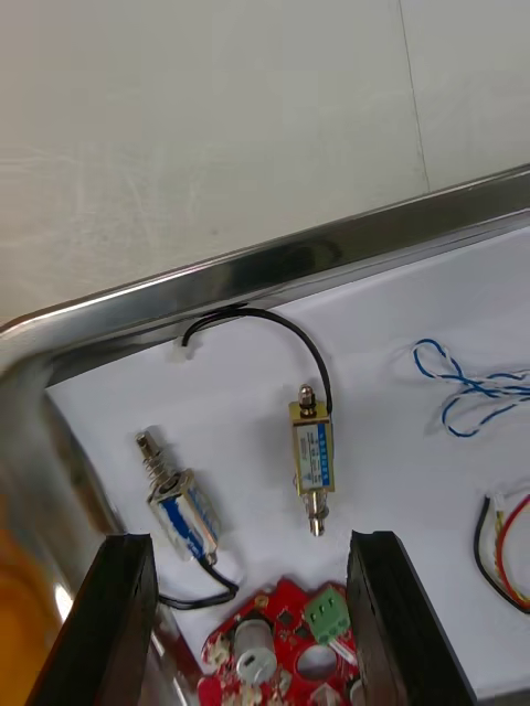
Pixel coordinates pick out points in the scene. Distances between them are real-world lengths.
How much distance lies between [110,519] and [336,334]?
11.6 centimetres

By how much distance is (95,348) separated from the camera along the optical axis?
153mm

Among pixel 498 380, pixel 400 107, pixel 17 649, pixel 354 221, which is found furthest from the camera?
pixel 17 649

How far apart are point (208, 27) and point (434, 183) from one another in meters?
0.09

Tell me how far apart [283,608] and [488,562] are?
89 millimetres

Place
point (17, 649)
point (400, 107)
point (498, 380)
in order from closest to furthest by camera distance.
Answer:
1. point (400, 107)
2. point (498, 380)
3. point (17, 649)

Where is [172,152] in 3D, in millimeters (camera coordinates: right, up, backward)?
(-26, 62, -140)

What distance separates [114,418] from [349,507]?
3.92 inches

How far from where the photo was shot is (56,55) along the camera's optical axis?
133 mm

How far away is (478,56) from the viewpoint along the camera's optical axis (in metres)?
0.13

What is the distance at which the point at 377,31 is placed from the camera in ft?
0.43

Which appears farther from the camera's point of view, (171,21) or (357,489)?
(357,489)

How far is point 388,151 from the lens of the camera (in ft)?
0.46

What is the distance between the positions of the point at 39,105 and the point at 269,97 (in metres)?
0.07

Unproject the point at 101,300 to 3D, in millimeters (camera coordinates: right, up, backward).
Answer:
(-44, 12, -125)

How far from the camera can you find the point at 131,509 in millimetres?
174

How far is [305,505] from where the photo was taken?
173mm

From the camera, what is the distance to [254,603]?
0.594ft

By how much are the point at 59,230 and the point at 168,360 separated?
2.28 inches

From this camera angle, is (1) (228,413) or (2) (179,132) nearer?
(2) (179,132)

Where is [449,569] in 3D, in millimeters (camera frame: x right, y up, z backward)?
(84, -97, -183)

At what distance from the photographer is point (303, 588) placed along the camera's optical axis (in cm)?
18.5
